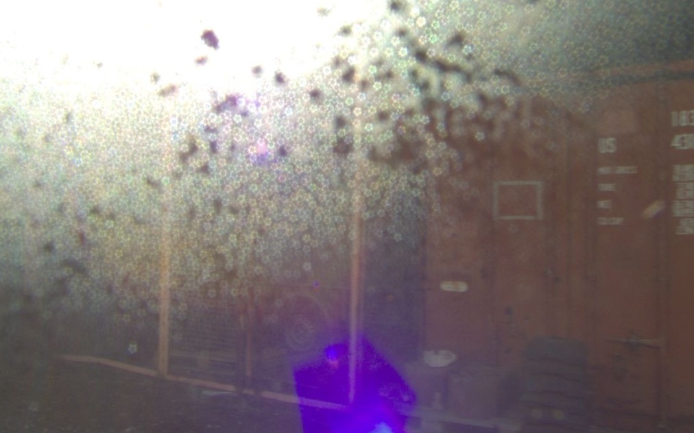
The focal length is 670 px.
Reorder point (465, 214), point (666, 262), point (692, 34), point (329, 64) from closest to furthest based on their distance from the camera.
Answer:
1. point (666, 262)
2. point (465, 214)
3. point (692, 34)
4. point (329, 64)

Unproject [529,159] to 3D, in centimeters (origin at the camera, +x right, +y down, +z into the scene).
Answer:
(141, -43, 542)

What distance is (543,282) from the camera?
537 cm

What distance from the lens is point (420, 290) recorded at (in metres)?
6.83

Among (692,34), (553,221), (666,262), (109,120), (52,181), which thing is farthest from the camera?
(109,120)

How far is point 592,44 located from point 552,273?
8641 millimetres

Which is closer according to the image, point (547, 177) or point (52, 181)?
point (547, 177)

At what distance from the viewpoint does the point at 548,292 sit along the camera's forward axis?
17.5 ft

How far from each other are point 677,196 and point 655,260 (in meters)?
0.45

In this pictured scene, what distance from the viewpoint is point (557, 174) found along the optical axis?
5.30 metres

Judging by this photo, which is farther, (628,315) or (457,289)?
(457,289)

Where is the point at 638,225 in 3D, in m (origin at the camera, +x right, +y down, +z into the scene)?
(2.08, 0.06, 5.07)

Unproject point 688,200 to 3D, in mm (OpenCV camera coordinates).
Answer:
(2374, -113, 4951)

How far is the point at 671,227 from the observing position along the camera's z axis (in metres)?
4.95

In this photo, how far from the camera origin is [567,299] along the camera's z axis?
5.28 m

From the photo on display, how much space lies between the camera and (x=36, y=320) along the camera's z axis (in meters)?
6.48

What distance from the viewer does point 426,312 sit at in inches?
228

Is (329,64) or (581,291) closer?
(581,291)

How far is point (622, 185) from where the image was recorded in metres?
5.12

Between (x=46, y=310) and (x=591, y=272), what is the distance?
16.6ft

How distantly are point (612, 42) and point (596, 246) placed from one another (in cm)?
850

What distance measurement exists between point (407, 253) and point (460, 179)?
1093 millimetres

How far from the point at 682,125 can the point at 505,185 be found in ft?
4.17
